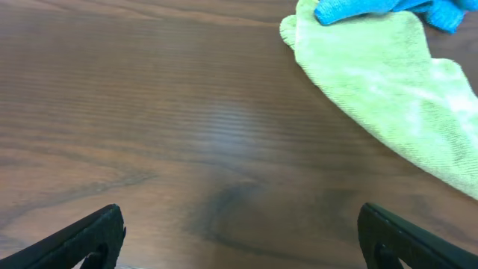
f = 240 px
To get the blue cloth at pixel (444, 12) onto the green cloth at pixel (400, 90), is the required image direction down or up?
Down

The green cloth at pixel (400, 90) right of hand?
Yep

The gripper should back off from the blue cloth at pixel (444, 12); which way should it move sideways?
Left

